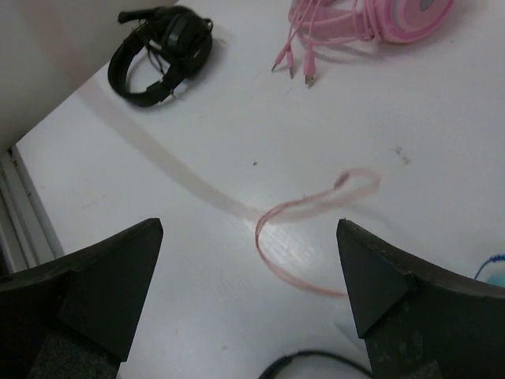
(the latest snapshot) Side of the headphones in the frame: left.
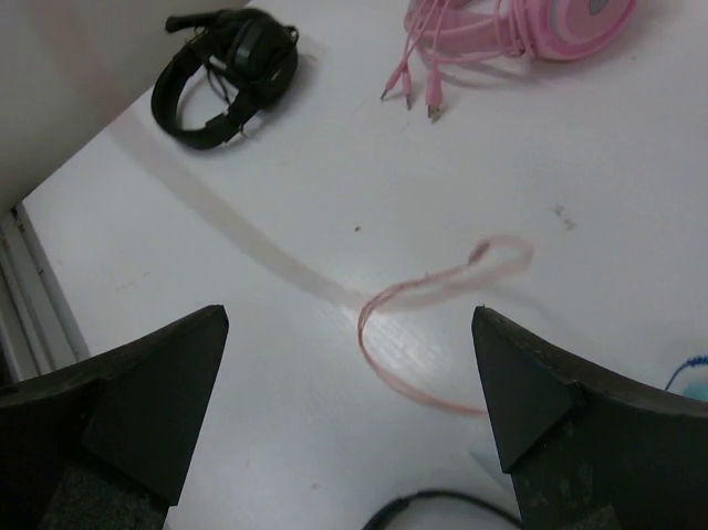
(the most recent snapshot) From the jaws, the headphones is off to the left as seen in the photo.
